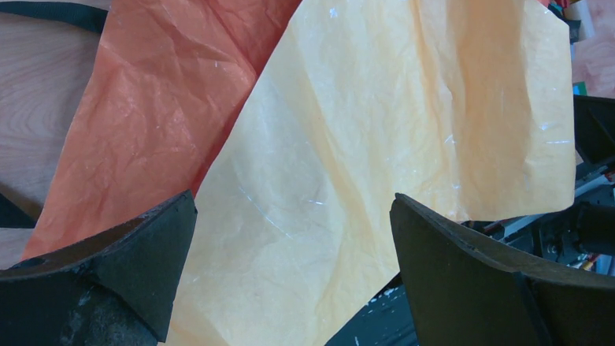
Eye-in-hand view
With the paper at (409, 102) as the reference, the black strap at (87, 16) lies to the left in the picture.
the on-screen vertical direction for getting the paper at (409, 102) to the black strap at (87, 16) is up
